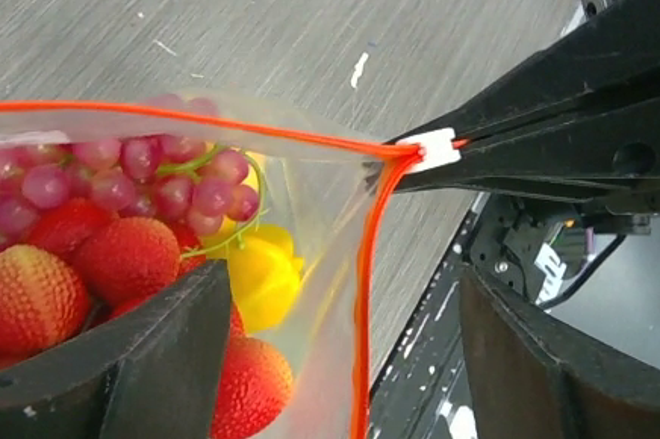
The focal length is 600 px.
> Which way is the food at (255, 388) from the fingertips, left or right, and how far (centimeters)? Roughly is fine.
left by 3 cm
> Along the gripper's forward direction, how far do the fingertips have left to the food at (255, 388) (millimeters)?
7 mm
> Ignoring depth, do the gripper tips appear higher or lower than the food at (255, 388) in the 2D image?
higher
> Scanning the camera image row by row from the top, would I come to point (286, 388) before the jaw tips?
no
